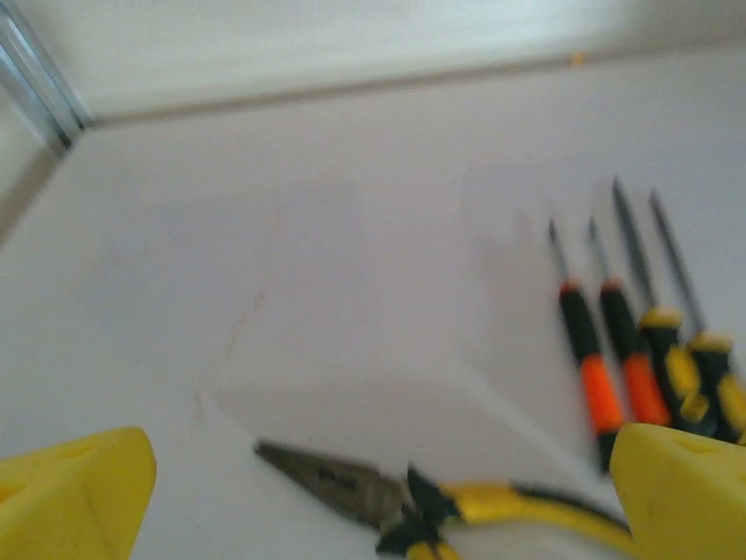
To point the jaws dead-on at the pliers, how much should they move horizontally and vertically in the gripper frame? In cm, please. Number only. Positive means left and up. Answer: [-1.1, -8.4]
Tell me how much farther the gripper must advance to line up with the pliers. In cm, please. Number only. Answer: 5.1
